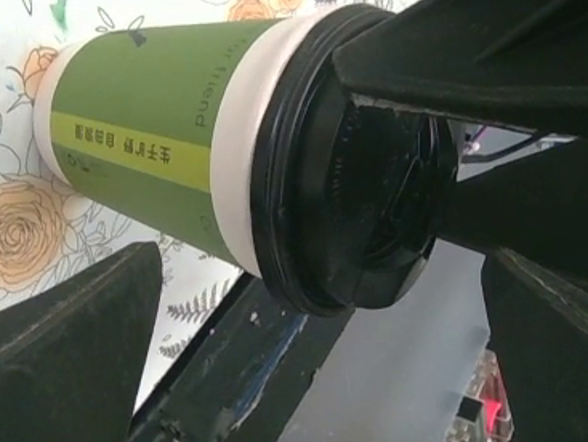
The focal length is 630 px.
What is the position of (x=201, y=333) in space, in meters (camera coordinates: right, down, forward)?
(-0.048, 0.059, 0.337)

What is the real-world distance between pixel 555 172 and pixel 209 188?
0.361 ft

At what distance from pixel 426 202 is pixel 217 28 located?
8.2 centimetres

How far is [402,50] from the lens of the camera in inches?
5.40

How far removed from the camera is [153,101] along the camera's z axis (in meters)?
0.178

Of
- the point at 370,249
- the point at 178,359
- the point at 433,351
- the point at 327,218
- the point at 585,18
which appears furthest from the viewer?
the point at 433,351

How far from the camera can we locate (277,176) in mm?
150

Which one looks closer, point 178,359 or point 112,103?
point 112,103

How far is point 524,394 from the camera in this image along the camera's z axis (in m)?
0.120

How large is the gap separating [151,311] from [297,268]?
0.037 metres

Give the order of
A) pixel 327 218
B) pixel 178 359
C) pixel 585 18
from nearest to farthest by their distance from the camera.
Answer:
pixel 585 18
pixel 327 218
pixel 178 359

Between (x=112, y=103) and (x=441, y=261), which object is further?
(x=441, y=261)

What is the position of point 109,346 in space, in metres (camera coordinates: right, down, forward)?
(-0.034, 0.023, 0.120)

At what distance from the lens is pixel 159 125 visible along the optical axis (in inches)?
6.89

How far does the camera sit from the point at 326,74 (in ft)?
0.497

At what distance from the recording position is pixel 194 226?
0.586ft

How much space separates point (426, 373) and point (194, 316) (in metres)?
0.409

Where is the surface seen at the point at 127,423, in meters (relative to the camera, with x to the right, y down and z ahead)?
(-0.034, 0.042, 0.134)

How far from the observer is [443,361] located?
2.325ft

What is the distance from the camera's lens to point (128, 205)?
0.664ft

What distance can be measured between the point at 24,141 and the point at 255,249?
11.0cm

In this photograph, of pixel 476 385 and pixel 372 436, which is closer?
pixel 372 436

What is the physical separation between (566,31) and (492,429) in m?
0.884
